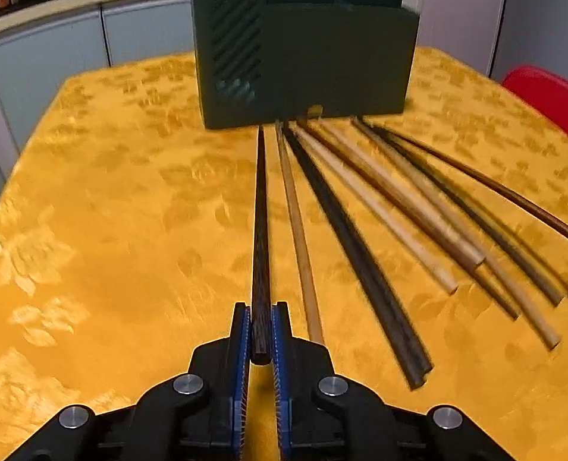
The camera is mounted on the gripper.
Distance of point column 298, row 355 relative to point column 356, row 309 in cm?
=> That's roughly 10 cm.
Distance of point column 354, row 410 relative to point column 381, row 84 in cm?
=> That's roughly 33 cm.
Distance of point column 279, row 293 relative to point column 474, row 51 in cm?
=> That's roughly 102 cm.
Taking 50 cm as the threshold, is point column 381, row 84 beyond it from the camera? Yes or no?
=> no
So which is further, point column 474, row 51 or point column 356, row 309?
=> Probably point column 474, row 51.
